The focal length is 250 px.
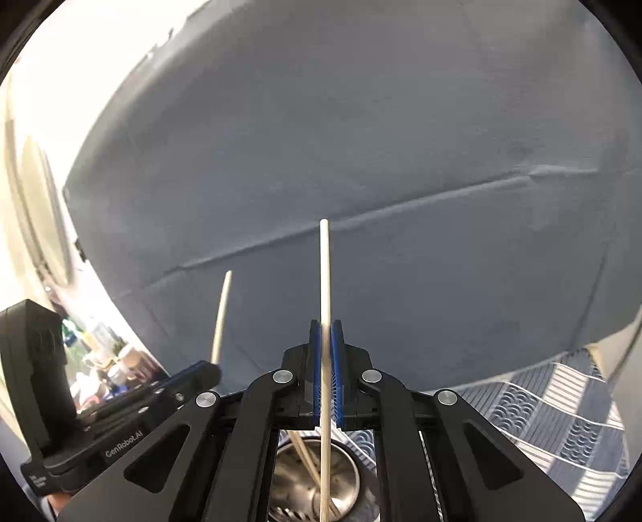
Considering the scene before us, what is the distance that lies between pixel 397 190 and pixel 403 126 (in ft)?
0.190

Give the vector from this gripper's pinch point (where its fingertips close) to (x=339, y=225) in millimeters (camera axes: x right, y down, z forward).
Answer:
(17, -76, 102)

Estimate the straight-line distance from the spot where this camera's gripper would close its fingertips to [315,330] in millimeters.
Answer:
20

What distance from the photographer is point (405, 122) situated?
17.2cm

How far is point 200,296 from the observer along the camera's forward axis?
32.9 cm

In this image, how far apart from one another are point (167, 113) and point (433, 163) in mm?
290

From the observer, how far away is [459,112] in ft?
0.505

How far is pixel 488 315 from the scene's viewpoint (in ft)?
0.797

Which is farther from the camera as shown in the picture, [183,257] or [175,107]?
[183,257]

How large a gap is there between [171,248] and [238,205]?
0.139m

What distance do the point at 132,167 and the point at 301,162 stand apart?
25.2cm

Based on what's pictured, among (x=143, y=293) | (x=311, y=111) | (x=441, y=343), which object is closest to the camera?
(x=311, y=111)

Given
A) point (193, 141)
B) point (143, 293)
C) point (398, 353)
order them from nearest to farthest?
point (193, 141)
point (398, 353)
point (143, 293)

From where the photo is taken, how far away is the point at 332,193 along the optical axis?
0.217 metres

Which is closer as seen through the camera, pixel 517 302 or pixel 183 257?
pixel 517 302

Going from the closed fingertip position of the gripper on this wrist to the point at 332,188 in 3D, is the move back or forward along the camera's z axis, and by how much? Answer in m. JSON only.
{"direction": "forward", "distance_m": 0.086}

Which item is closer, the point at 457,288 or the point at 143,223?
the point at 457,288

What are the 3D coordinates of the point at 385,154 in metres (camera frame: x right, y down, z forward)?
(0.056, -0.096, 0.189)

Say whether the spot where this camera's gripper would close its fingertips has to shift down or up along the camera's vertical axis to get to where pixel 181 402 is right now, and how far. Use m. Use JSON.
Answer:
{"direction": "down", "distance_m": 0.052}

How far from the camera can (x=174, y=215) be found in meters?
0.270

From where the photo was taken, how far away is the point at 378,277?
25.0 centimetres

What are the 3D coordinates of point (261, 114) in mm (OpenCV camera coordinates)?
(-55, -142, 193)

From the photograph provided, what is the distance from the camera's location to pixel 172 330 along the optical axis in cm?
41.0

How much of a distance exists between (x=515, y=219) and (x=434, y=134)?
0.115 meters

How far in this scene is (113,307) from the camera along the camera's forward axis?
470 mm

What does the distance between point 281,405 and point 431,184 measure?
0.662 feet

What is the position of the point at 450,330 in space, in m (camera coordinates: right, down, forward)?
(0.159, 0.077, 0.266)
